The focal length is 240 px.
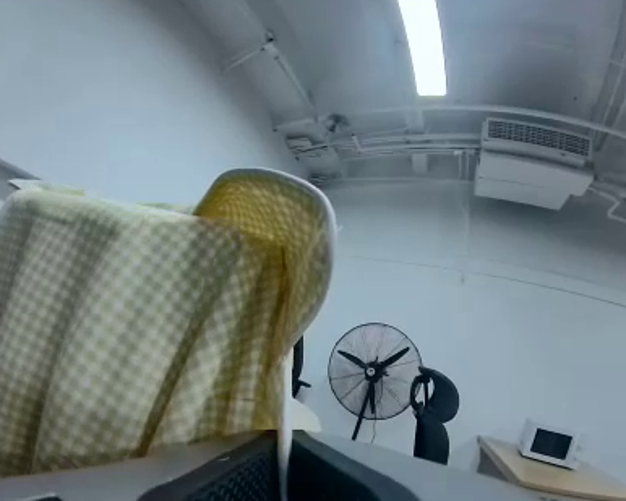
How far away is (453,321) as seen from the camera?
1.982 meters

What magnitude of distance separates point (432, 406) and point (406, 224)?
2.081 meters

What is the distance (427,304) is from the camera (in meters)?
2.137

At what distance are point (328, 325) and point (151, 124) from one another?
2225 millimetres

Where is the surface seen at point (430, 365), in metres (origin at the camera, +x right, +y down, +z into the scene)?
(1.052, 0.954, 1.884)

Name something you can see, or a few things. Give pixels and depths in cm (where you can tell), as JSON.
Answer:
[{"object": "floor fan", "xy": [373, 373], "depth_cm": 174.8}, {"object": "cloth", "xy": [124, 334]}]

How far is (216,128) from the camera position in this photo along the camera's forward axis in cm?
184.4

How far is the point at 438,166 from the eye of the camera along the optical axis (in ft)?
8.546

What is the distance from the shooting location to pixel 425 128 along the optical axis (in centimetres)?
222.3

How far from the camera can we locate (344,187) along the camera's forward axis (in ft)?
10.006

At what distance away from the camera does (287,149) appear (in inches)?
105.46

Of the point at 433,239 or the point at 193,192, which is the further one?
the point at 433,239

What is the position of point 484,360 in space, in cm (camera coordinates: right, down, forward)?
(148.8, 85.5, 173.8)

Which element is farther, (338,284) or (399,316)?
(338,284)

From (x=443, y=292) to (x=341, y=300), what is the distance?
3.233ft

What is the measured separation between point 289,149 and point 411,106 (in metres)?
1.333

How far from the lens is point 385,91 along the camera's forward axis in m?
2.062

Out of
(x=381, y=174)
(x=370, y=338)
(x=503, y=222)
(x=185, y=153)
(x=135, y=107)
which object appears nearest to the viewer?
(x=135, y=107)
